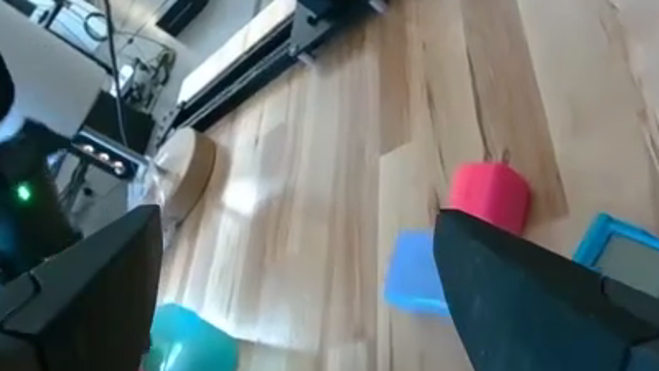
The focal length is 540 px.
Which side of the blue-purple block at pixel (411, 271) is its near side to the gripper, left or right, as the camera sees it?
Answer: left
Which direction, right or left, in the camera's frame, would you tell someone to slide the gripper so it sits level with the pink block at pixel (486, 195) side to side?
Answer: right
